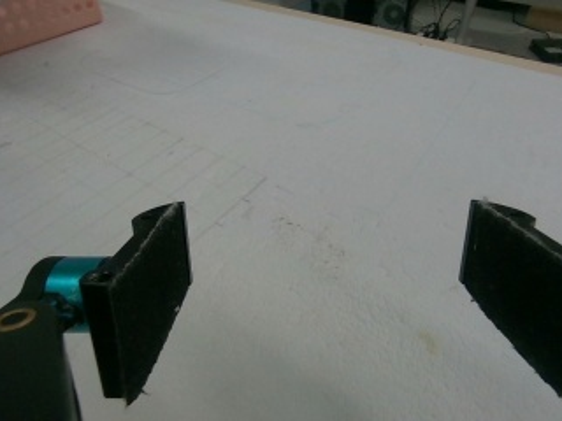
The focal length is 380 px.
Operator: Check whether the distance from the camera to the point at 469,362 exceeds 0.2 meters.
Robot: nope
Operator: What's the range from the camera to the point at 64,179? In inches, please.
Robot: approx. 9.9 inches
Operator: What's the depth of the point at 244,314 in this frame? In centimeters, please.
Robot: approx. 17.7 centimeters
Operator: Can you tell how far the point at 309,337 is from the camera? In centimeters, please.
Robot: approx. 16.8 centimeters
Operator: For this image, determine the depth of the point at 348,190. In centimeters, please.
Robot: approx. 23.6 centimeters
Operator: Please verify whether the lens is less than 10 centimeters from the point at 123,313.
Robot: yep
